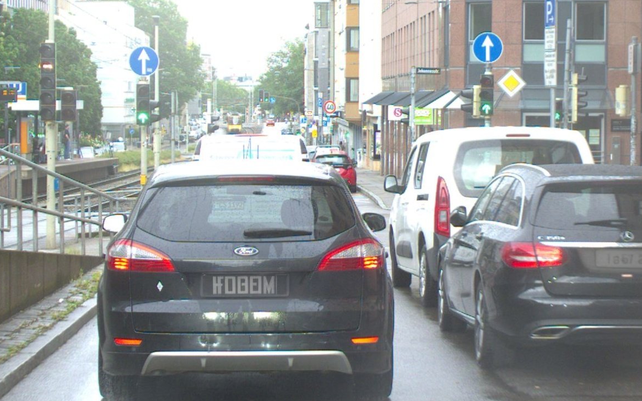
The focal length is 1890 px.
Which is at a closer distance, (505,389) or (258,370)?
(258,370)

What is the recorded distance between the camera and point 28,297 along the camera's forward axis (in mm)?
16547

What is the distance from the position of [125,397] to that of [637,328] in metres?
3.65

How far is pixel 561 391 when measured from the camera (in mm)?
12587

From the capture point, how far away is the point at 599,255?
1268 centimetres

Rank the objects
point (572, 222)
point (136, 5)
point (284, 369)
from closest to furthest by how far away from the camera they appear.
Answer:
point (284, 369)
point (572, 222)
point (136, 5)

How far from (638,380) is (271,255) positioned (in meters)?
3.35

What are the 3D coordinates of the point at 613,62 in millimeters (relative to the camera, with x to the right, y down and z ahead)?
(8748, -4109, 56588)

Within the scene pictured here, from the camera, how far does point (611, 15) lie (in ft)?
210

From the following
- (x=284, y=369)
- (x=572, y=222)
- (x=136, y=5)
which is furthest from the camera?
(x=136, y=5)

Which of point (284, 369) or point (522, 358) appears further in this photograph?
point (522, 358)

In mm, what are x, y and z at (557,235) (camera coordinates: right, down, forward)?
(1581, 232, 12627)

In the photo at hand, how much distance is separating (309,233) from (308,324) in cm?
51

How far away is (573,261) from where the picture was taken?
12646mm

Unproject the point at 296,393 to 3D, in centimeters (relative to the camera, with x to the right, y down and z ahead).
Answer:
(-14, 107, 1052)

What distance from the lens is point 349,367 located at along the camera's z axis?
10.5 meters

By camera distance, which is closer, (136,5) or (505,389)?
(505,389)

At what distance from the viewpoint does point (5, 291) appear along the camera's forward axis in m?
15.1

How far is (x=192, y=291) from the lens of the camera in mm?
10504

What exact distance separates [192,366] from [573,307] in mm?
3220

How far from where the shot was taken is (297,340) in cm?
1055

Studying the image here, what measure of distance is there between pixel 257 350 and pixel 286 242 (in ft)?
2.05

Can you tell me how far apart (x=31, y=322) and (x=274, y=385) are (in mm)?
5371
